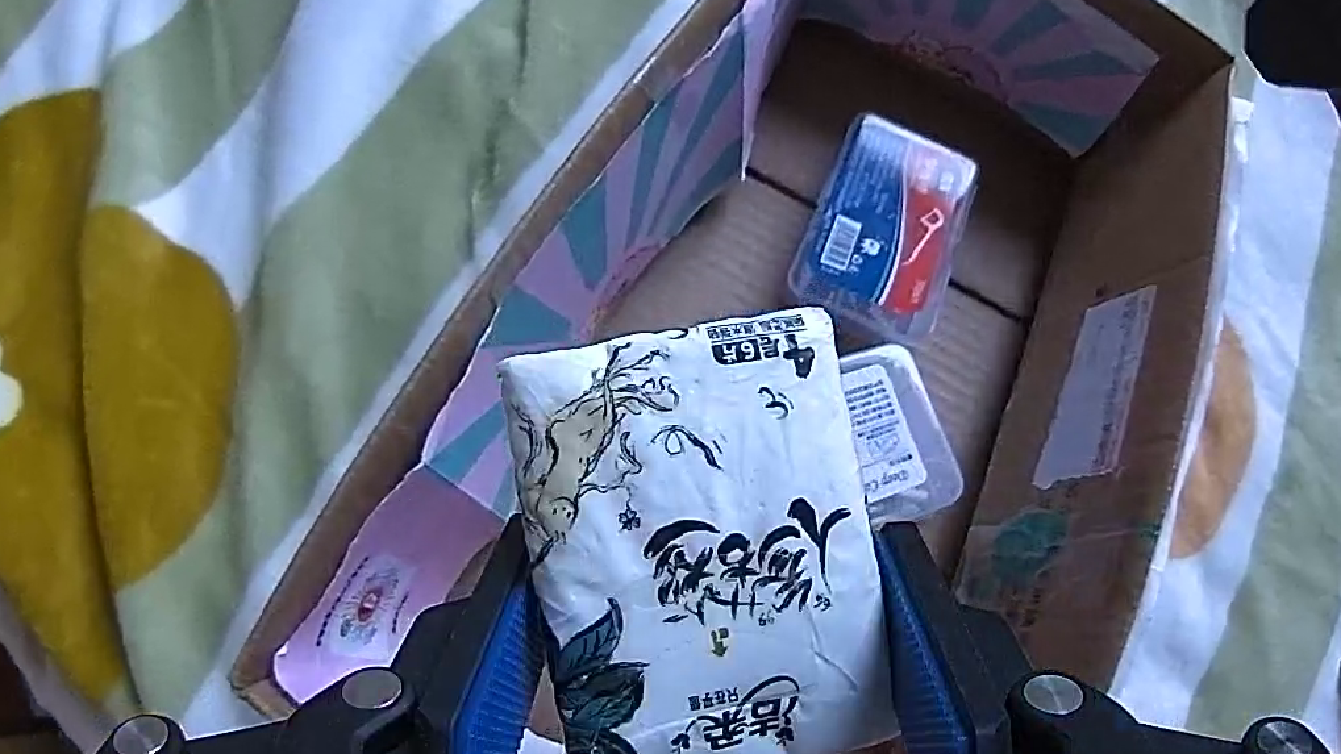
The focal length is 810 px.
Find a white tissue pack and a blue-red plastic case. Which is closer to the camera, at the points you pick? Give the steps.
White tissue pack: pixel (696, 545), depth: about 10.2 cm
Blue-red plastic case: pixel (887, 226), depth: about 27.3 cm
Depths: 10.2 < 27.3
Closer to the camera: white tissue pack
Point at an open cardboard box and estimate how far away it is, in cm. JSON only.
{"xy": [1111, 371], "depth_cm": 23.0}
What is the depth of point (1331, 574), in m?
0.277
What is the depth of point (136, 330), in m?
0.266
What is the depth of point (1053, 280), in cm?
29.5
